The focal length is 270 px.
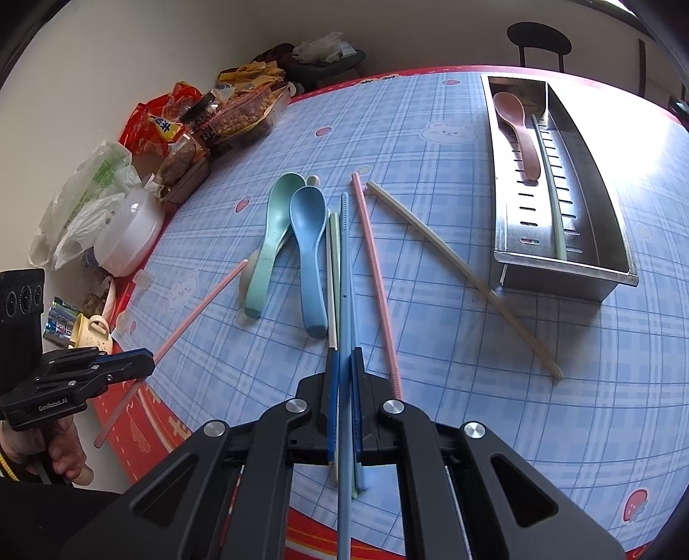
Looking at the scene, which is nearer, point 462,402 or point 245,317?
point 462,402

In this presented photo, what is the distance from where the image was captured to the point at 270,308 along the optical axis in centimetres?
22.2

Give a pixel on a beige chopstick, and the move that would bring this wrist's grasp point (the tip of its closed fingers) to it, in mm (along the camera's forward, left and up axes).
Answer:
(465,267), offset (35, -81, 49)

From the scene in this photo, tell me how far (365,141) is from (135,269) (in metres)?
0.50

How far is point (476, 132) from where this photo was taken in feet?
0.74

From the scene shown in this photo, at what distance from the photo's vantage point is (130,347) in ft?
1.02

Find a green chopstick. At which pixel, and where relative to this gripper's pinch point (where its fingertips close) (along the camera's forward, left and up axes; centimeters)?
[548, 180], offset (3.5, -17.7, 12.8)

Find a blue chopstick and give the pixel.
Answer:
(345,267)

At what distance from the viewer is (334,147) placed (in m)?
0.31

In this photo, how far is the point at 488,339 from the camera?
0.14m

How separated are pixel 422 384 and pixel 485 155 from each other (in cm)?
21.6

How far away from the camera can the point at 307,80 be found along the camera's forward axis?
2.557 ft

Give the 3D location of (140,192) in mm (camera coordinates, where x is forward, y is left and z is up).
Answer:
(419, 434, 200)

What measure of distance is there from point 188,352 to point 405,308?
0.23 meters

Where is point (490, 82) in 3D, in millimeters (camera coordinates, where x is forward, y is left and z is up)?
(215, -182, 252)

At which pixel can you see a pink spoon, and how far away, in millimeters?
(519, 129), 180 millimeters

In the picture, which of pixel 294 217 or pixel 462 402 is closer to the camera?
pixel 462 402

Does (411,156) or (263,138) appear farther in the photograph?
(263,138)

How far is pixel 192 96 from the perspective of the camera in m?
0.53

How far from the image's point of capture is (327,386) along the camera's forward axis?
0.300 ft

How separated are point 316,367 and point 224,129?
46.8 centimetres
